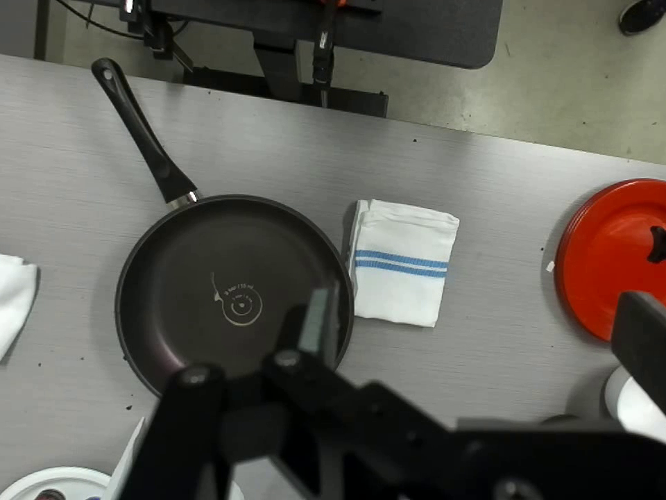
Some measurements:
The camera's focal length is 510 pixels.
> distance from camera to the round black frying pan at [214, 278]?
around 71.1 cm
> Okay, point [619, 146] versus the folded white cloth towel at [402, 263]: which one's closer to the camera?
the folded white cloth towel at [402, 263]
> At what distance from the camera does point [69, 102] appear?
around 71.1 cm
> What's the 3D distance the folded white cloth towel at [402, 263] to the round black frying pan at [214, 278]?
around 26.0 cm
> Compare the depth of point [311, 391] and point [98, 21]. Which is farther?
point [98, 21]
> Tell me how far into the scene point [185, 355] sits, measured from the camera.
around 71.5 cm
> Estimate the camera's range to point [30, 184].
around 72.0 cm
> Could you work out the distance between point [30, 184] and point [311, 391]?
around 74.0 cm
